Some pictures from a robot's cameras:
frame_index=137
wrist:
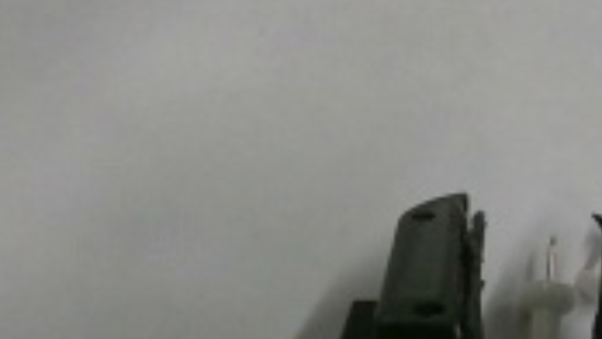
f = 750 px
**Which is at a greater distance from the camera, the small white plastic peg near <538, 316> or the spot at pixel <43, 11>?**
The spot at pixel <43, 11> is more distant.

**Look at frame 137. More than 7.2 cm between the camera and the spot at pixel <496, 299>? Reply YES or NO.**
YES.

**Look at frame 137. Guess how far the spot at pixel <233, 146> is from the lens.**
Depth: 13.0 cm.

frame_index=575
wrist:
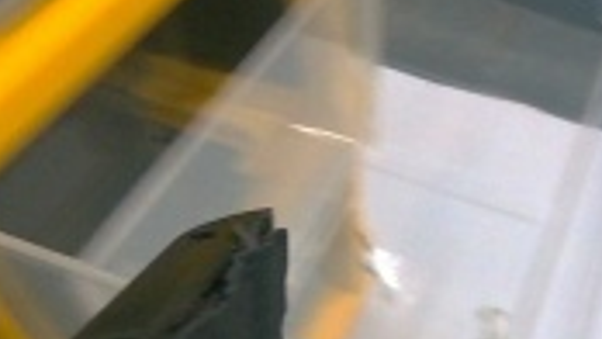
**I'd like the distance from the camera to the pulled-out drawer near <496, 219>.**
Looks like 37.3 cm.

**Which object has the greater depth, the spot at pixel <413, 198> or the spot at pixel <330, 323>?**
That would be the spot at pixel <413, 198>.

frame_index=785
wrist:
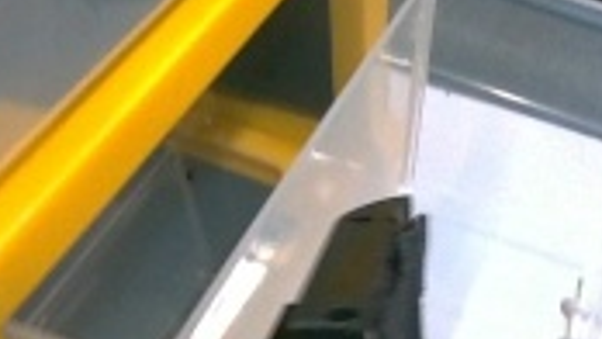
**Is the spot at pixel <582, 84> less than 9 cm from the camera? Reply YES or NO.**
NO.

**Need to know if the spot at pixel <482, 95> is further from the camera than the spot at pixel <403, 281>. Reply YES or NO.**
YES.

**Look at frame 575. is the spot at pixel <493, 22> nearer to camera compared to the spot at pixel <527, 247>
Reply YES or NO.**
YES.

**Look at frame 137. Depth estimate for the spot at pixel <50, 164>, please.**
Maybe 12.8 cm.

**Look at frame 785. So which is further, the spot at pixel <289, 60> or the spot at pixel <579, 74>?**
The spot at pixel <289, 60>.

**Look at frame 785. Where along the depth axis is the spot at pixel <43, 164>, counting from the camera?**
It's 11.8 cm away.

